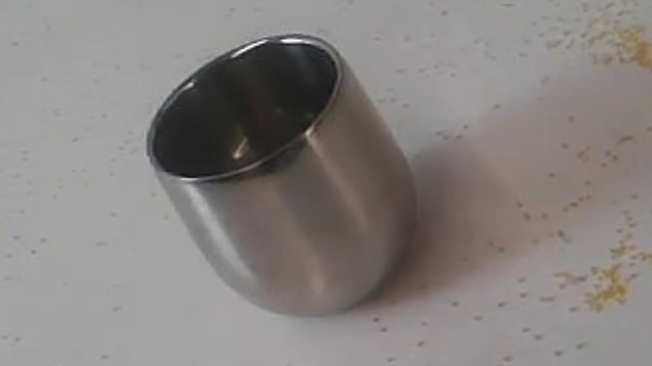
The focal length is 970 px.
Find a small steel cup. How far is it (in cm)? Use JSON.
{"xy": [279, 163], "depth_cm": 27.8}
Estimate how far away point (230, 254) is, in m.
0.300
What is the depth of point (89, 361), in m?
0.360
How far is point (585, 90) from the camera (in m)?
0.366
